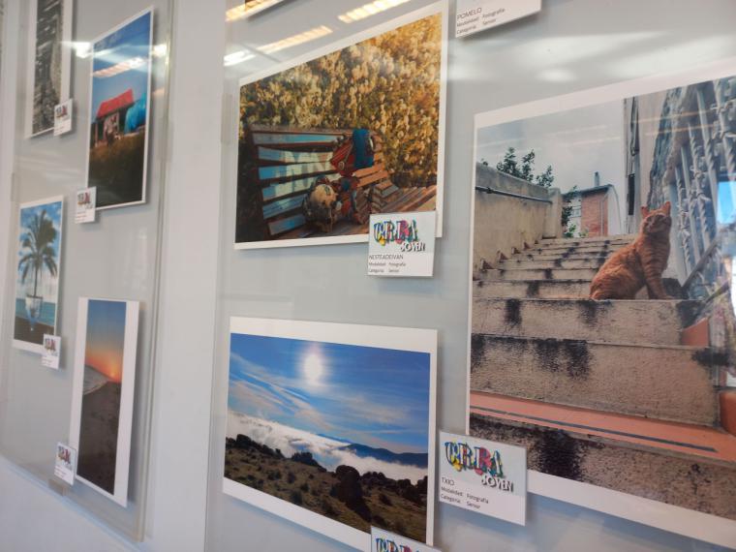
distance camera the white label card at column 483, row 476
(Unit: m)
About 0.604 m.
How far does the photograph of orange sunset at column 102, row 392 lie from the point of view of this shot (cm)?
The photograph of orange sunset at column 102, row 392 sits about 100.0 cm away.
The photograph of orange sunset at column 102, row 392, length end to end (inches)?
I'd say 10.6 in.
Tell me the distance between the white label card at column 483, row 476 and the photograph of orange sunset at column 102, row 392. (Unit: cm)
62.9 cm
